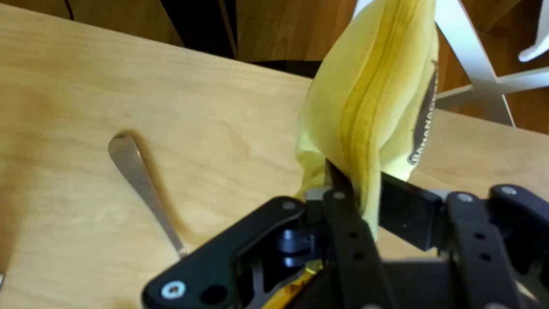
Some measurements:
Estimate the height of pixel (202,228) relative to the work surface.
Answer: Roughly 0.0 centimetres.
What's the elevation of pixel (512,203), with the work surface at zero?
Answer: Roughly 19.8 centimetres.
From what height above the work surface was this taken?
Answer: Roughly 31.3 centimetres.
